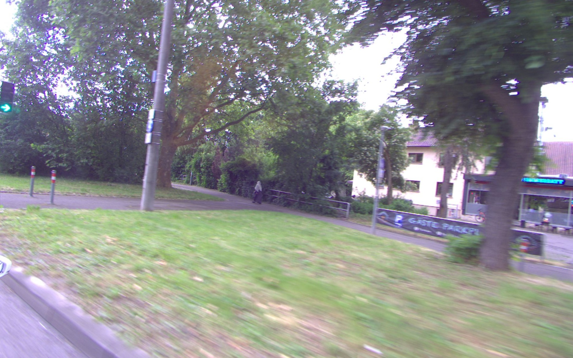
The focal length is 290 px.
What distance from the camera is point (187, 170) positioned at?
3369cm

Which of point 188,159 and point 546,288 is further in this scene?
point 188,159

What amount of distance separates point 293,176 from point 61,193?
38.2ft

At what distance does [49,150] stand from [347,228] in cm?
1592

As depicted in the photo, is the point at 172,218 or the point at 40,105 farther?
the point at 40,105

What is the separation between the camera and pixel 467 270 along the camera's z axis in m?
6.49

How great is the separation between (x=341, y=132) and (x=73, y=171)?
703 inches

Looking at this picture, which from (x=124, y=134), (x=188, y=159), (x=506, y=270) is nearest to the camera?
(x=506, y=270)

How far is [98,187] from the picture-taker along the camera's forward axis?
580 inches

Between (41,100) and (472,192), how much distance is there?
3343cm

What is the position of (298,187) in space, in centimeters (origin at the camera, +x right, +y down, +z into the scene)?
(73, 0, 2063)

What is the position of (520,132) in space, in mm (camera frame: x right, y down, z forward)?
(5158, -1156, 6527)

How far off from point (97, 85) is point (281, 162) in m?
13.6

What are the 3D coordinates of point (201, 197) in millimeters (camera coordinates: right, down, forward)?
(-5406, 631, 18476)

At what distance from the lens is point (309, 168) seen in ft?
63.8

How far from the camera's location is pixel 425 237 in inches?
536

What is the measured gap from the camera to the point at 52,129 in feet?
53.2

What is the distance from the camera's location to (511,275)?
6797 mm

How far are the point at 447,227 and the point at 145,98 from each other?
1866 cm

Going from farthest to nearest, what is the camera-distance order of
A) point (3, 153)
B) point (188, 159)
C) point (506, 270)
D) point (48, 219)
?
point (188, 159), point (3, 153), point (506, 270), point (48, 219)

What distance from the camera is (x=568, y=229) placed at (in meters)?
21.2

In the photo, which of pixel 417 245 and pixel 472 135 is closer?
pixel 472 135

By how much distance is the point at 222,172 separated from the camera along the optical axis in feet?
98.3
